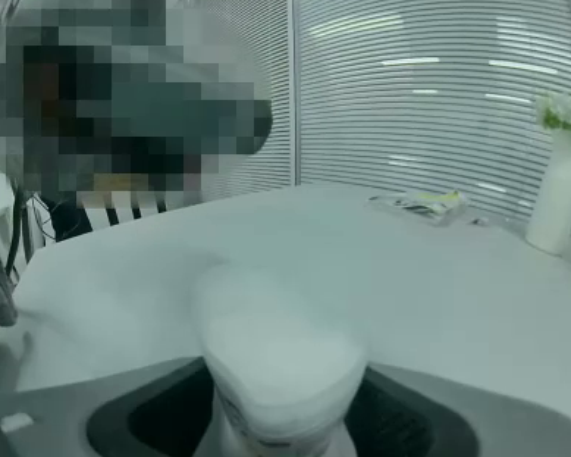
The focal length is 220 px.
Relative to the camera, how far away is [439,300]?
195 millimetres

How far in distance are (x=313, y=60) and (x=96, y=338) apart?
1.179 metres

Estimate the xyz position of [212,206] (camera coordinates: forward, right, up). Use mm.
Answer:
(570, -194, 60)

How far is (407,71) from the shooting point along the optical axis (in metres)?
0.659

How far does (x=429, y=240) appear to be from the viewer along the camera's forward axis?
0.344 m

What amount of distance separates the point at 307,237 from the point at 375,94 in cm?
73.6

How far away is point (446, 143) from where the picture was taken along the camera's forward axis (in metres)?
0.645

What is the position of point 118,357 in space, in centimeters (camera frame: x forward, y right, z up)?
(13.4, -13.5, -10.2)

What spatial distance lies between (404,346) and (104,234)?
21.54 inches

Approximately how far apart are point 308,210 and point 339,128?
0.586m

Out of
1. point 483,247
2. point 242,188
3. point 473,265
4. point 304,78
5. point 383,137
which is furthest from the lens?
point 242,188

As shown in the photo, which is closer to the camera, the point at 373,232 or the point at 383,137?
the point at 373,232

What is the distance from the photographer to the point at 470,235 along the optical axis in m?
0.363

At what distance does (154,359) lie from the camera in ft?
0.453

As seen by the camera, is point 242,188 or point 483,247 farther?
point 242,188

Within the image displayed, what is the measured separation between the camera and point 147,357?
138 mm

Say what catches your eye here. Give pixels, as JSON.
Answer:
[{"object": "container", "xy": [278, 363]}]

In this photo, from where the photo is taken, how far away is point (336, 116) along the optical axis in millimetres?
906
